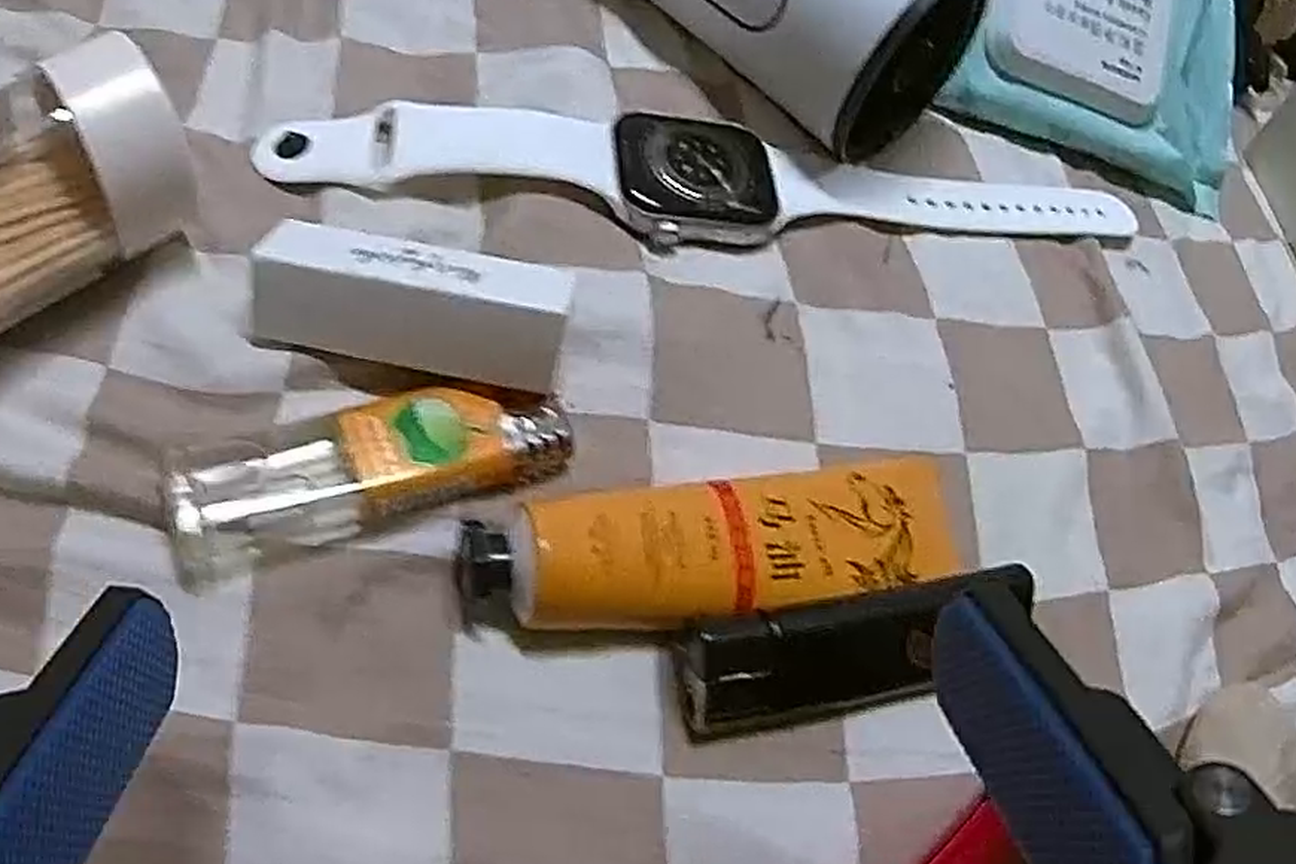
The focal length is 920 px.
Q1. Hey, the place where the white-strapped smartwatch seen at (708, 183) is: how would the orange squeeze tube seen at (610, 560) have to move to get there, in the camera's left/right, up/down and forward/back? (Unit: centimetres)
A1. Right 2.9 cm; up 7.9 cm; forward 6.4 cm.

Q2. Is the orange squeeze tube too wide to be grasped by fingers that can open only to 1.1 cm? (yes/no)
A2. Yes.

